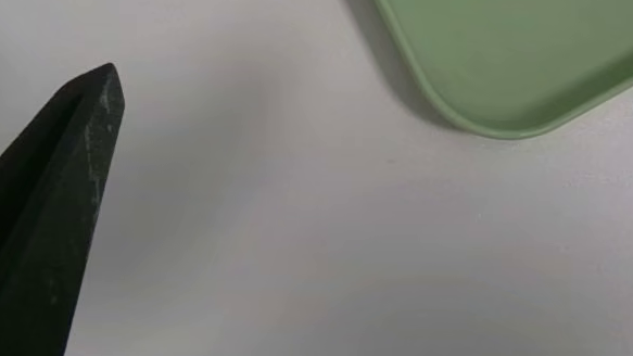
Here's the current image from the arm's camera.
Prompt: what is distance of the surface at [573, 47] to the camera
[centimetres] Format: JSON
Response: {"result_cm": 23.4}

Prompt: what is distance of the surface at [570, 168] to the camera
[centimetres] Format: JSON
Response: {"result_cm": 24.1}

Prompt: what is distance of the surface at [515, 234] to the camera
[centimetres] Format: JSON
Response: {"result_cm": 24.3}

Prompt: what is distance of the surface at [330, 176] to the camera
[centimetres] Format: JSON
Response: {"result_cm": 23.4}

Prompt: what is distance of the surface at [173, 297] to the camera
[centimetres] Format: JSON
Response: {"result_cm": 23.5}

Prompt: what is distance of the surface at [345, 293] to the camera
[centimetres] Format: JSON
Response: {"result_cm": 24.0}

